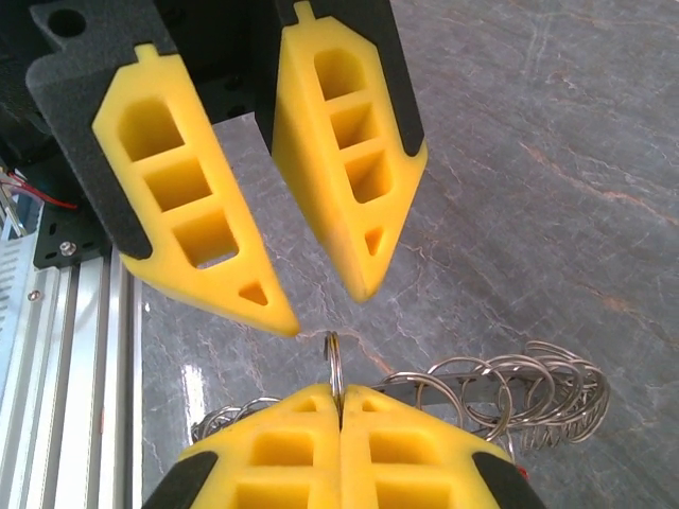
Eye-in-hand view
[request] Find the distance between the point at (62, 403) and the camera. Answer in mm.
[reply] Roughly 311 millimetres.
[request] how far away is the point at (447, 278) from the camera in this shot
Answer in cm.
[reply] Roughly 33.6 centimetres.
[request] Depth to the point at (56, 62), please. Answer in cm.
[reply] Roughly 7.3 centimetres.
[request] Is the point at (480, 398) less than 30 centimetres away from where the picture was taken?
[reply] Yes.
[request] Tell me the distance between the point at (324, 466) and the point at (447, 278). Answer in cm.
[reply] Roughly 28.9 centimetres.
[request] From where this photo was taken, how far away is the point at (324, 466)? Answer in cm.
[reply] Roughly 6.0 centimetres.
